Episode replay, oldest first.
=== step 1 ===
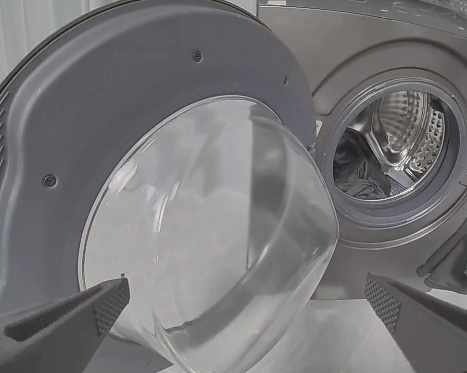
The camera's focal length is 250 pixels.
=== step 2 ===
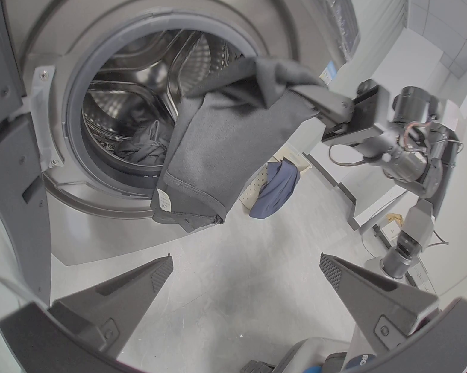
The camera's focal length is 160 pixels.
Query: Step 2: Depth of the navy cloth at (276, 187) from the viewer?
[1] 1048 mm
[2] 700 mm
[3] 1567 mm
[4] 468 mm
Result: [2]
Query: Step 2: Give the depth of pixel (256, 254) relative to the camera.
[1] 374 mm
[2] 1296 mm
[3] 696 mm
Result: [3]
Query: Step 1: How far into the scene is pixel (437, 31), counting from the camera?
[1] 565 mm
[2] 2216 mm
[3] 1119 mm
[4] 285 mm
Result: [4]
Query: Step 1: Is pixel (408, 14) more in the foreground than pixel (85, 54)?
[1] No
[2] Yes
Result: [1]
